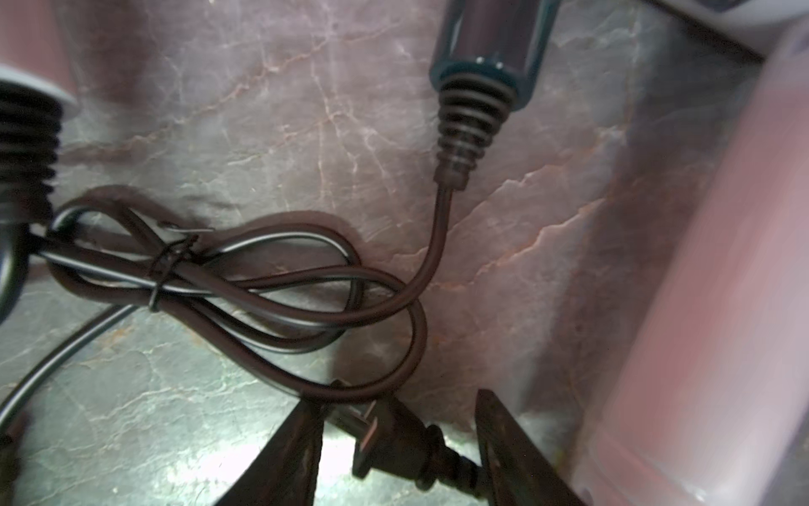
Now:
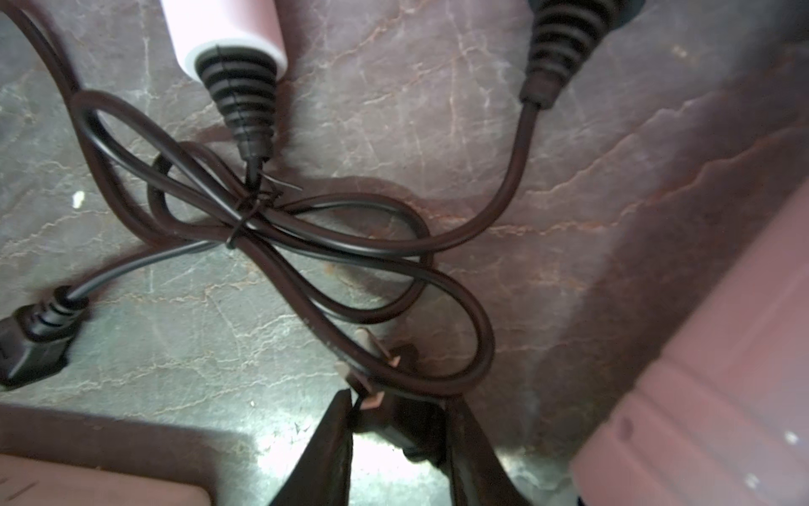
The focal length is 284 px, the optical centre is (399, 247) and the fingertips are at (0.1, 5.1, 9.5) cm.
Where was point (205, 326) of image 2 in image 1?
[50, 413]
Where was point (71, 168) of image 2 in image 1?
out of view
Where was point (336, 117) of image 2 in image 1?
[198, 178]
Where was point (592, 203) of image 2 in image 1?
[452, 265]
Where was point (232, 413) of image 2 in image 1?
[91, 504]
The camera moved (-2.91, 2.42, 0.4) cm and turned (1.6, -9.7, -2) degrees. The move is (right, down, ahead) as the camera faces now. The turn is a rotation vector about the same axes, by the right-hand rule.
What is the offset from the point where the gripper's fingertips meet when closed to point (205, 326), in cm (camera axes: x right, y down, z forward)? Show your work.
Same point in image 1: (50, 413)
Lens distortion: small
With the camera's turn undone = (50, 413) rotated by (-1.6, 9.7, 2) degrees = (142, 386)
Parallax in x = 142 − 205 = -63 px
Pixels from centre = 142 − 399 = -257 px
Depth = (focal length × move right − pixels from centre × move ahead) ÷ parallax = (284 × (-2.91) − (-257) × 0.4) ÷ (-63) = (-826.44 − (-102.8)) ÷ (-63) = -723.64 ÷ (-63) = 11.5 cm
Right of the camera ≈ -7.9 cm
Down from the camera ≈ 3.0 cm
From the fingertips = (right, down, depth) − fingertips = (-7.9, 3.0, 11.5) − (0.1, 5.1, 9.5) = (-8.0, -2.1, 2.0) cm
Would closing now pinch that exact spot? no
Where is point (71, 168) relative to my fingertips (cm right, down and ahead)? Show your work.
Same point in image 1: out of view, so can't triangulate
Estimated depth ≈ 12.3 cm
Right of the camera ≈ -14.2 cm
Down from the camera ≈ -3.2 cm
From the fingertips = (right, down, depth) − fingertips = (-14.2, -3.2, 12.3) − (0.1, 5.1, 9.5) = (-14.3, -8.3, 2.8) cm
Would closing now pinch that exact spot? no
